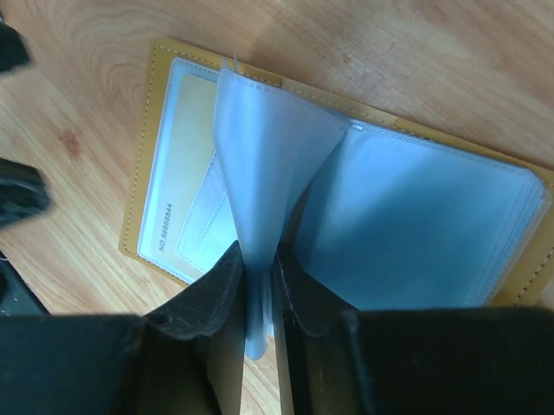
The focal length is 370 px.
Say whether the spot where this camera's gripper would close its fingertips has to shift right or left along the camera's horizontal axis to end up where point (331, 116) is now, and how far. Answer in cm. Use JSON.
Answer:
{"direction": "right", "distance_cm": 3.0}

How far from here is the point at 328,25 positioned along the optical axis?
125 millimetres

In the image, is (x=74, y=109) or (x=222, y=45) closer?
(x=222, y=45)

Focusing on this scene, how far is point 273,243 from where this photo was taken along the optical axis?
0.385ft

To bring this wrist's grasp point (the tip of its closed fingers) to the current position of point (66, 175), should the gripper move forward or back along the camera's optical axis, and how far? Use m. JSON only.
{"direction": "forward", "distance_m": 0.051}

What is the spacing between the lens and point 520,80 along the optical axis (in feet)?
0.351

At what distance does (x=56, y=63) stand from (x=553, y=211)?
22.0cm

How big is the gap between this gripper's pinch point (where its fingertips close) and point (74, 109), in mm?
120

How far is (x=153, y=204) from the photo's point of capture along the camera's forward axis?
170 millimetres

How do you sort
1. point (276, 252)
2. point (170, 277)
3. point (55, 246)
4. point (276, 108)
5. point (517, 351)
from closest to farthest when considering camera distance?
point (517, 351)
point (276, 108)
point (276, 252)
point (170, 277)
point (55, 246)

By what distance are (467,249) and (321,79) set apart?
2.88 inches

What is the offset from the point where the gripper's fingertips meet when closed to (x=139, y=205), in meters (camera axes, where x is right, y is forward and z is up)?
(-0.056, 0.032, 0.018)

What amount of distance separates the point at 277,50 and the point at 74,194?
0.458ft

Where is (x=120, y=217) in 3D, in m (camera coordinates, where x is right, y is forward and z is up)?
(-0.081, 0.189, -0.005)

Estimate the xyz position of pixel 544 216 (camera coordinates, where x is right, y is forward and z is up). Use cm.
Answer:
(7.9, 11.2, -0.3)

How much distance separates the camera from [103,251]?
0.659 feet

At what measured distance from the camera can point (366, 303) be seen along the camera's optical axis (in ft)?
0.424

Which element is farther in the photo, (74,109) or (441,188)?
(74,109)

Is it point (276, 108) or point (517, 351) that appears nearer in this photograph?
point (517, 351)

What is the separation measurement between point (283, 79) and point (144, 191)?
8.6cm

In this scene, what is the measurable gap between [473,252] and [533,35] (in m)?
0.063

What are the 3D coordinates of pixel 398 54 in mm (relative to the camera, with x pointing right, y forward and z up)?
(38, 118, 49)

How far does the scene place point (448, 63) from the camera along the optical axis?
0.372 feet

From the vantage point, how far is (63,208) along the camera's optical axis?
0.207 metres

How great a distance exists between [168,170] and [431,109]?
0.108 m

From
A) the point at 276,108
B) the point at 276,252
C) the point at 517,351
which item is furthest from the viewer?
the point at 276,252

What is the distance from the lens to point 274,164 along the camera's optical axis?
111mm
